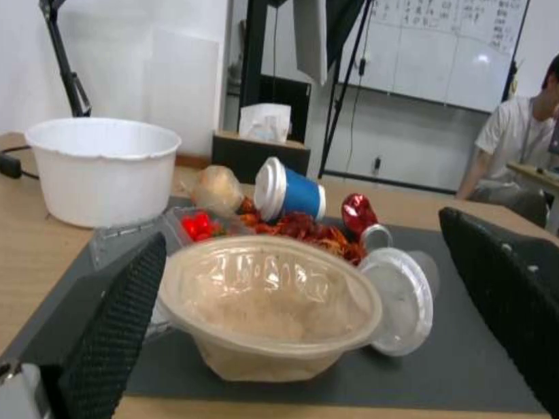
* **object length the beige plastic bowl:** 7.3 in
* **distance from camera to the beige plastic bowl:** 13.2 in
